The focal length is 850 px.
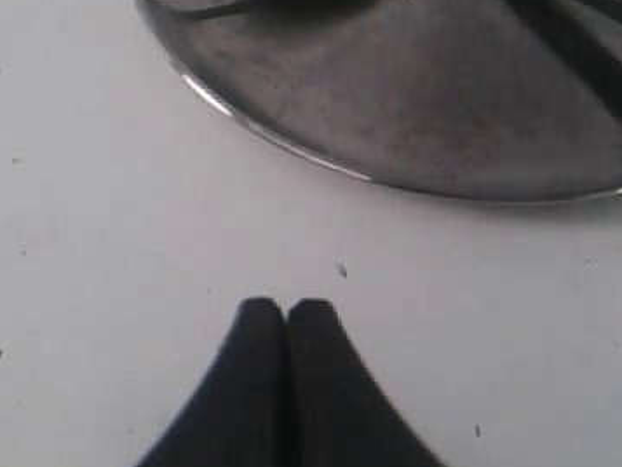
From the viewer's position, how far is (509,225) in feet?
0.883

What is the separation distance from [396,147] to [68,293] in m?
0.115

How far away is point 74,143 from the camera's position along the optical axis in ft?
0.891

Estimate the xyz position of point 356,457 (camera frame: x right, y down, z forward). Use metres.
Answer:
(0.004, 0.020, 0.081)

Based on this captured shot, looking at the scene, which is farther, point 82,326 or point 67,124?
point 67,124

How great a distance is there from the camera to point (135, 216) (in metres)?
0.256

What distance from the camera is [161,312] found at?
23.8cm

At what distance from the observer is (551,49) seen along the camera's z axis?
0.321m

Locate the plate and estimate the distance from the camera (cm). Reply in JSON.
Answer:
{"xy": [452, 103], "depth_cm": 29.9}

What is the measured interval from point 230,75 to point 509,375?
5.38 inches

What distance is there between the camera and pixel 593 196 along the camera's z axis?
27.0 cm

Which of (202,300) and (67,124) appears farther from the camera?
(67,124)

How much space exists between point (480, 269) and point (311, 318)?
0.155 meters

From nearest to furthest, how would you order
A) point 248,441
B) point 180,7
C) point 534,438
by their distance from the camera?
1. point 248,441
2. point 534,438
3. point 180,7

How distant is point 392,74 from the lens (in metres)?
0.305

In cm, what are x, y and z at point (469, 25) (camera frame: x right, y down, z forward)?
(6.1, -7.9, 32.4)

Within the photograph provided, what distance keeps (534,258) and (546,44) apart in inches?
3.99

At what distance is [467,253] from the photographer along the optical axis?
26.1cm
